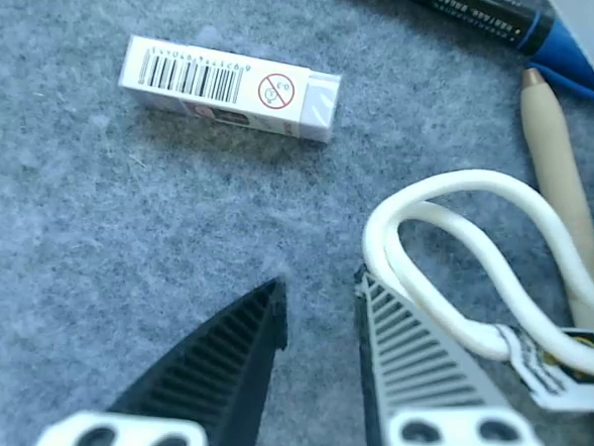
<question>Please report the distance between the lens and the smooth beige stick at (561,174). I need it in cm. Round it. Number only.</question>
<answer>14</answer>
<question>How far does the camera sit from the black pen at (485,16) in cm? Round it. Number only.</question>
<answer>14</answer>
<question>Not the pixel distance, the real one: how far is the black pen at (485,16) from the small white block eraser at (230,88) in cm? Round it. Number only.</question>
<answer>8</answer>
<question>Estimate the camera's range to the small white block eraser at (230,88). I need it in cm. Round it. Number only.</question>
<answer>12</answer>
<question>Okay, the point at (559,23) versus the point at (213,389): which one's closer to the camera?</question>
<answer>point at (213,389)</answer>
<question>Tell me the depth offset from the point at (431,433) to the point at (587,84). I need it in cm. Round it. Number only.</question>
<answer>6</answer>
